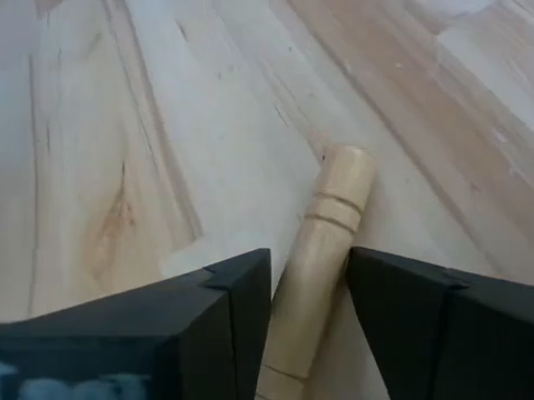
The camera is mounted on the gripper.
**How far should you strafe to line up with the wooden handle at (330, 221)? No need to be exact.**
right 3 mm

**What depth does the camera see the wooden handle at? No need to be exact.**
92 mm

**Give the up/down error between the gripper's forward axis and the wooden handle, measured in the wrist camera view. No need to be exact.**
up 20 mm

